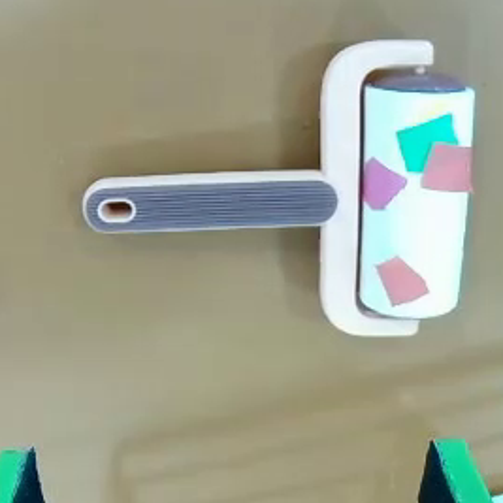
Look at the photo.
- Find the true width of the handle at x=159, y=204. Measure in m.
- ~0.024 metres
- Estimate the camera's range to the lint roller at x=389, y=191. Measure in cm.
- ~27.7 centimetres
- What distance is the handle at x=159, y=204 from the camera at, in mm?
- ~292 millimetres
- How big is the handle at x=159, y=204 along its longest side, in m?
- ~0.110 metres
